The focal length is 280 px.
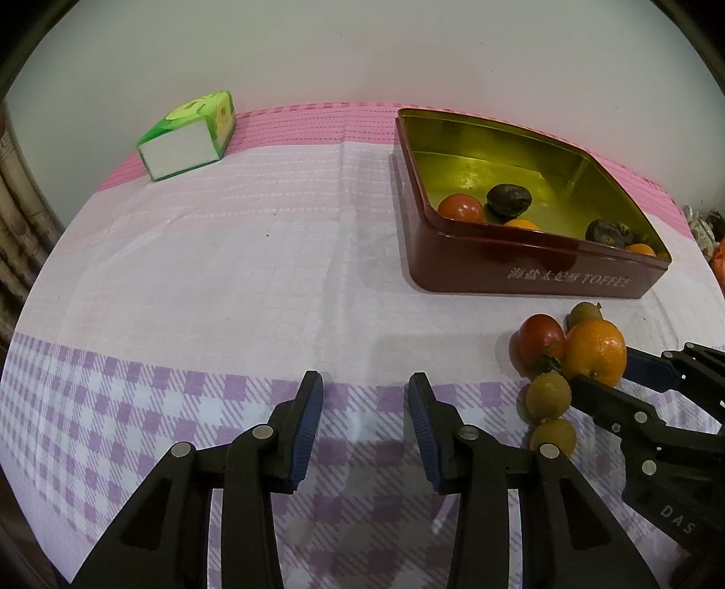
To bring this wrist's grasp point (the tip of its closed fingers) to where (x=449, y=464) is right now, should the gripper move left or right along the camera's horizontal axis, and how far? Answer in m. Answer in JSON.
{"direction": "right", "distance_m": 0.025}

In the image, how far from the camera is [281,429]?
8.0cm

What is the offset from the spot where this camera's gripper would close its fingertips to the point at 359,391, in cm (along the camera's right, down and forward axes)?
(-0.1, 0.5, -0.7)

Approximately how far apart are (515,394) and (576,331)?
4.6 centimetres

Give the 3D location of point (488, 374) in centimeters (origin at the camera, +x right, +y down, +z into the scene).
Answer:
(6.4, 3.5, 12.8)

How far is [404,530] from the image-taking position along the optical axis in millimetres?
89

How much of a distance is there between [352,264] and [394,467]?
0.115 metres

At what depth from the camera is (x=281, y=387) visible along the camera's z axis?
125mm

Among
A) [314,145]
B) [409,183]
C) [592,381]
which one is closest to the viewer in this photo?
[592,381]

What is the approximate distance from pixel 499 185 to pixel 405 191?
82mm

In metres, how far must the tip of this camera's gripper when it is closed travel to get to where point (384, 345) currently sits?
0.020

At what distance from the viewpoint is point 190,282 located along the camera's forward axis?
0.159m

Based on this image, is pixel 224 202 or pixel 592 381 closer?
pixel 592 381

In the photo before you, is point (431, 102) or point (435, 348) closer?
point (435, 348)

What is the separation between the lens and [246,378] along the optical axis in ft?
0.414

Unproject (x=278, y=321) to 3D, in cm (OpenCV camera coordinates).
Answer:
(-4.5, 0.8, 14.4)

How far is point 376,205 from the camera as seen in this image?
19.7 cm

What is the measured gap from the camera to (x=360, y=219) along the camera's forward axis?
188 mm

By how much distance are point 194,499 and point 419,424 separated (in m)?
0.081

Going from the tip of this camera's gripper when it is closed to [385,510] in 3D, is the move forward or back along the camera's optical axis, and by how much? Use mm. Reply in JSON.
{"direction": "back", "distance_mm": 36}

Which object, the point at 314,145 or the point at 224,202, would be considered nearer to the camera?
the point at 224,202

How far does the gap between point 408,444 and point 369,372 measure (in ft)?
0.128

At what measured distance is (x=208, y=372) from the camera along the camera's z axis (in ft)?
0.417

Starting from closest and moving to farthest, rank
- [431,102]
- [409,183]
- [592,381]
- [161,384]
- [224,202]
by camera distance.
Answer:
[592,381]
[161,384]
[409,183]
[224,202]
[431,102]

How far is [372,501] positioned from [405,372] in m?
0.063

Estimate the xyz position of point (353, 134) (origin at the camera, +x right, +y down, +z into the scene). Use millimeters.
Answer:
(-11, -194, 270)

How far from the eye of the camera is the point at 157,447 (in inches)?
4.01
